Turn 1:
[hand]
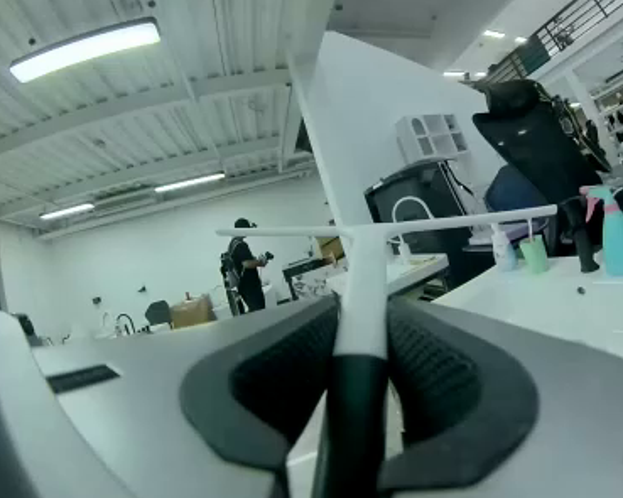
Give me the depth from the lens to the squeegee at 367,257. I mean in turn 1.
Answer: ~0.12 metres
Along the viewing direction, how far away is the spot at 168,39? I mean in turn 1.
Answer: ~1.53 metres
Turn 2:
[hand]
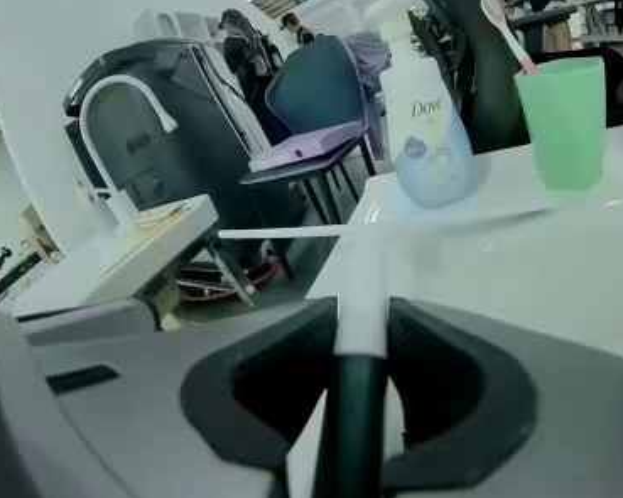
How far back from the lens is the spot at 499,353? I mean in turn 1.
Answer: ~0.06 metres
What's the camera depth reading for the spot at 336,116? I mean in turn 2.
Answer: ~0.87 metres
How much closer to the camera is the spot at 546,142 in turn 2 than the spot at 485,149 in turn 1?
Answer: 2.90 metres
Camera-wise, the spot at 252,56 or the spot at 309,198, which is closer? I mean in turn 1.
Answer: the spot at 252,56
